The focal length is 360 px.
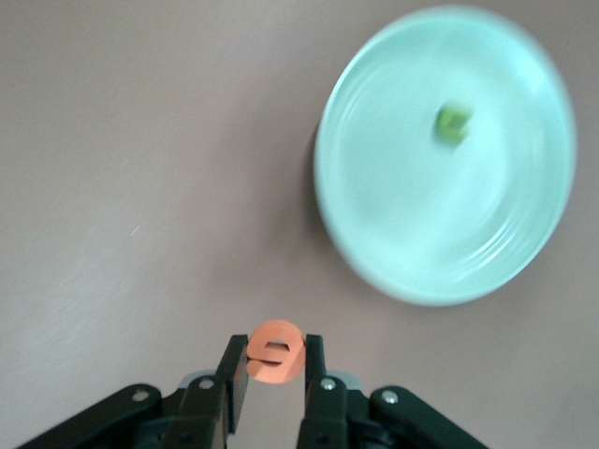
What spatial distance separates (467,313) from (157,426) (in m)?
0.261

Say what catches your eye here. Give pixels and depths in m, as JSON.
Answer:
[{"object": "green plate", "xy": [468, 225], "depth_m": 0.279}]

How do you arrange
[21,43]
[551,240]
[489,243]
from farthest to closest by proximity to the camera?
[551,240]
[489,243]
[21,43]

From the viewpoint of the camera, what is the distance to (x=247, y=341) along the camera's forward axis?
15.5 cm

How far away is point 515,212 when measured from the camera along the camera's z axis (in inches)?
11.18

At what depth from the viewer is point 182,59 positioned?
232 mm

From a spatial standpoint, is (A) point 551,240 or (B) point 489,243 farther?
(A) point 551,240

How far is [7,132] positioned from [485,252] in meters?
0.337

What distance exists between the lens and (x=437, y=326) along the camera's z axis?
291 millimetres

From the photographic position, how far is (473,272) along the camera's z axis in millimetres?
279

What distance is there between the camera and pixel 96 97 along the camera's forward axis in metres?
0.225

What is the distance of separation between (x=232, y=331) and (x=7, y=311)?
14.3cm

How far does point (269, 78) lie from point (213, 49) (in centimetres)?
4.0

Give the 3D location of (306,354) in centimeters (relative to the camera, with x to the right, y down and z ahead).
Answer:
(0.2, 5.0, 14.0)

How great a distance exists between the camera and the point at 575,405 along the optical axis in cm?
32.9

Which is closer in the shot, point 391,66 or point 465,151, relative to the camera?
point 391,66

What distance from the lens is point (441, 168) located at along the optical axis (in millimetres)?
270

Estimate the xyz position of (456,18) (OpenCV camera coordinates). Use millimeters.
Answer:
(103, -139, 239)
